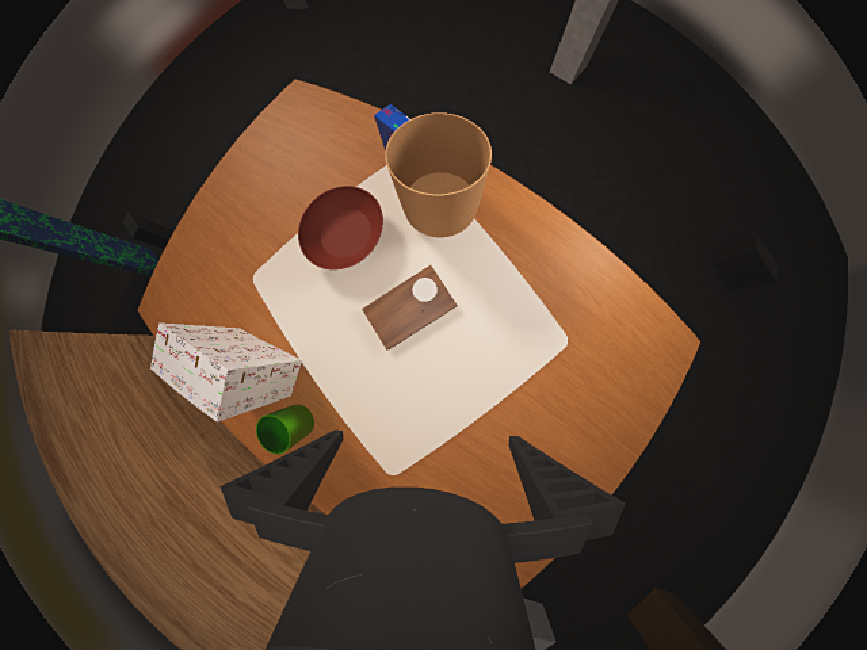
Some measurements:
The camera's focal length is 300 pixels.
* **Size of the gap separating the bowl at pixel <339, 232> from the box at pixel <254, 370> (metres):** 0.160
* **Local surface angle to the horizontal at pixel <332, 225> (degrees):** 2
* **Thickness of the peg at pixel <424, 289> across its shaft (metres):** 0.038
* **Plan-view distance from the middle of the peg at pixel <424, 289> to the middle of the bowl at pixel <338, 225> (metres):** 0.177
